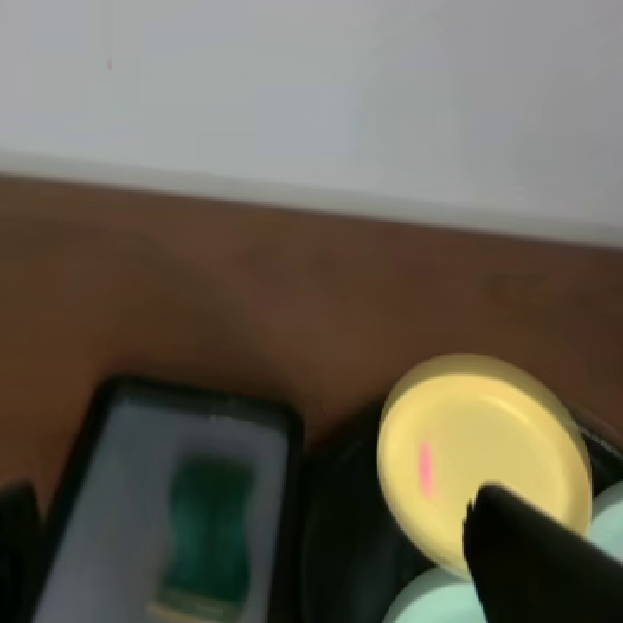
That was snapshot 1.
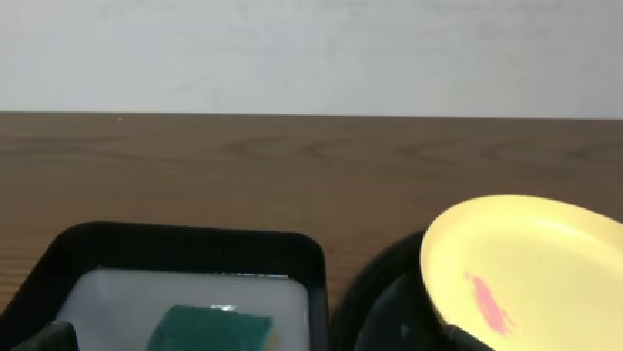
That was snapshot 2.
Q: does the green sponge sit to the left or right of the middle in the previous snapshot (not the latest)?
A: Left.
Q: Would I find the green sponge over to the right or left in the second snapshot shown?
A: Left.
